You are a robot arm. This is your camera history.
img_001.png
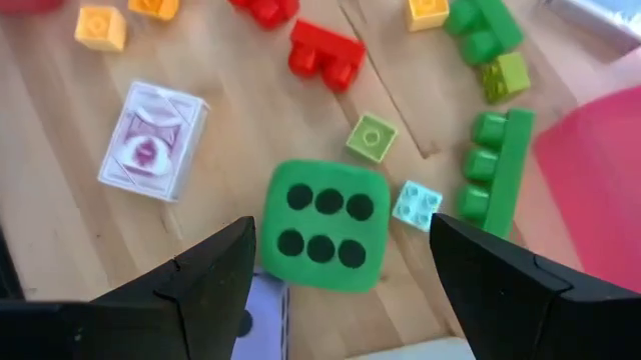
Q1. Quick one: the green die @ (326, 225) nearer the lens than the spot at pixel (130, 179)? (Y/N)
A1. Y

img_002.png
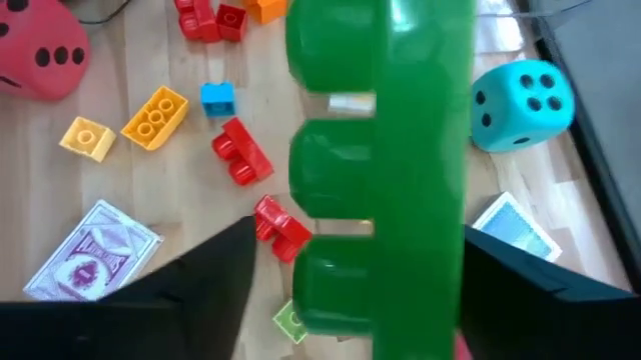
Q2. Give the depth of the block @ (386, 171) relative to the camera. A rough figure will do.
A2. 66 mm

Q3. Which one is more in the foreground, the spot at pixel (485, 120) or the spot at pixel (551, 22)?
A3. The spot at pixel (485, 120)

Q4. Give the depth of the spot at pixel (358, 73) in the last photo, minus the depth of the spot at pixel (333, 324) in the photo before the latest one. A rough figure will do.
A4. -201 mm

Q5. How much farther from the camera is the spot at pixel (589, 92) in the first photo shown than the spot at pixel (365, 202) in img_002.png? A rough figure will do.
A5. 217 mm

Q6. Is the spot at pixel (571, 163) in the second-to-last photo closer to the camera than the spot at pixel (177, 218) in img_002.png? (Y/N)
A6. Y

